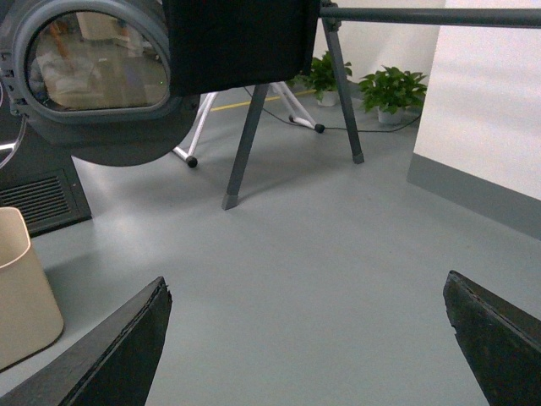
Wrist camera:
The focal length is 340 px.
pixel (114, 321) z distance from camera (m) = 0.081
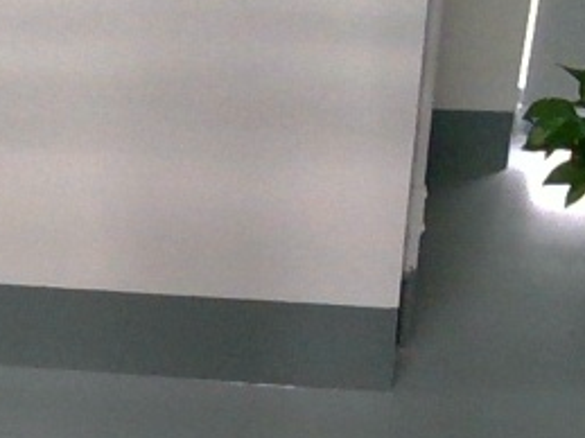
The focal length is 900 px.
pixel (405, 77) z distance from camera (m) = 0.973
